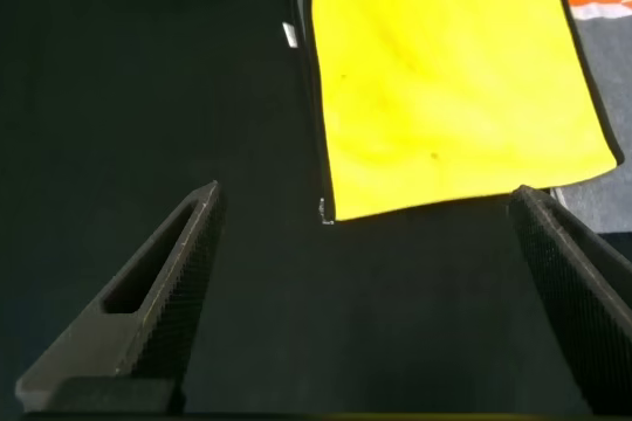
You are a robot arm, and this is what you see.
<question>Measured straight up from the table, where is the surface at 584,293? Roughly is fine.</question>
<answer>It's 291mm up.</answer>
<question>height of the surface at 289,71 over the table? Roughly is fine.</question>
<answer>It's 0mm up.</answer>
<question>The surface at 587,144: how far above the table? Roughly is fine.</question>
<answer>Its height is 16mm.</answer>
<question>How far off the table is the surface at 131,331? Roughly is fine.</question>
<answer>It's 294mm up.</answer>
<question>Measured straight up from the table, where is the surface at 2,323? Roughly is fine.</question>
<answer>It's 0mm up.</answer>
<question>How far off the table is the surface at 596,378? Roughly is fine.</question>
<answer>It's 291mm up.</answer>
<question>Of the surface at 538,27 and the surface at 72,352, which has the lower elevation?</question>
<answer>It's the surface at 538,27.</answer>
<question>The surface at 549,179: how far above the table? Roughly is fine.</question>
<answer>It's 16mm up.</answer>
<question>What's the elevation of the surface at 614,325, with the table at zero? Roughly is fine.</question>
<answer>Its height is 299mm.</answer>
